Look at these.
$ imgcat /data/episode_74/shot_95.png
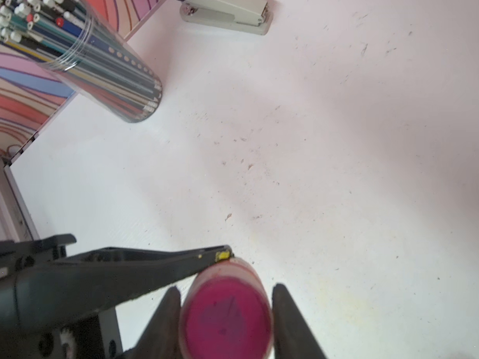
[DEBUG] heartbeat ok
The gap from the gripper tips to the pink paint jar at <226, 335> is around 1.3 cm.
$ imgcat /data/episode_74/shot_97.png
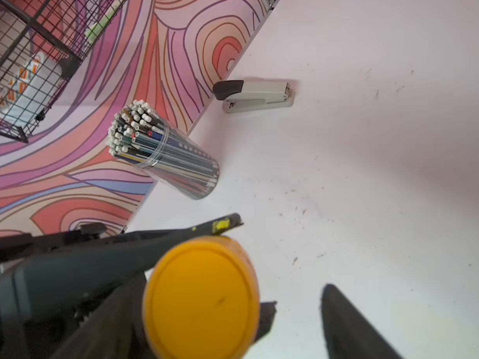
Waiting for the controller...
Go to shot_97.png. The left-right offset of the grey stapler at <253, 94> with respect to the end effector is 4.1 cm to the right.
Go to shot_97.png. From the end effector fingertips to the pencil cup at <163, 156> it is 31.3 cm.
